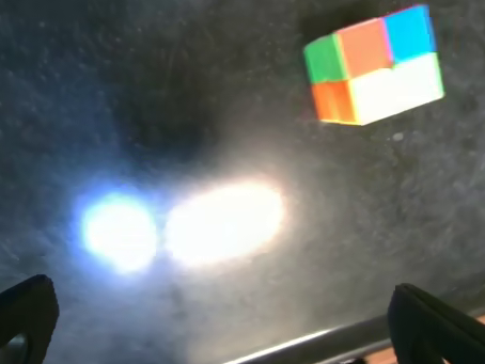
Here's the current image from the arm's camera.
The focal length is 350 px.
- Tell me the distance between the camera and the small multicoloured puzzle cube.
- 17.9cm
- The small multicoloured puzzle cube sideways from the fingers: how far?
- 7.5cm to the right
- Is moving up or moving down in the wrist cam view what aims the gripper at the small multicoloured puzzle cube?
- Up
